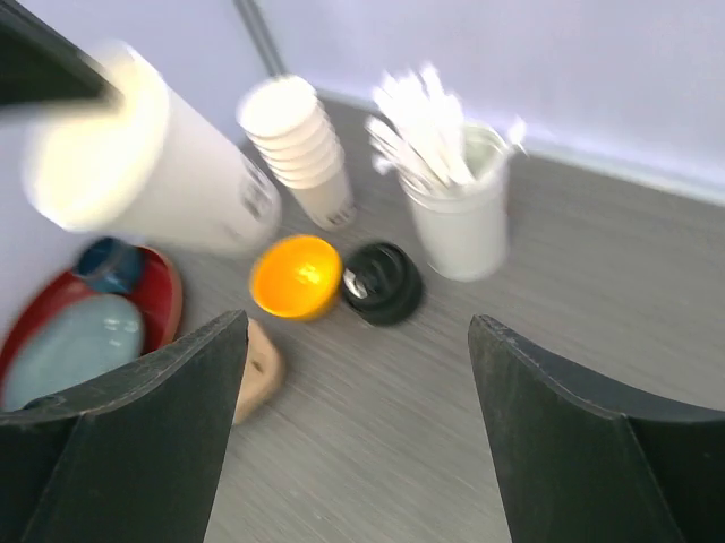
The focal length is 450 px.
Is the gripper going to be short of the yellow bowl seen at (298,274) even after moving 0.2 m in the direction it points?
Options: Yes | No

Yes

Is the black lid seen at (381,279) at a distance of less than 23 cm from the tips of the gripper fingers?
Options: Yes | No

No

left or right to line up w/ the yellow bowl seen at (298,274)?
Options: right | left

left

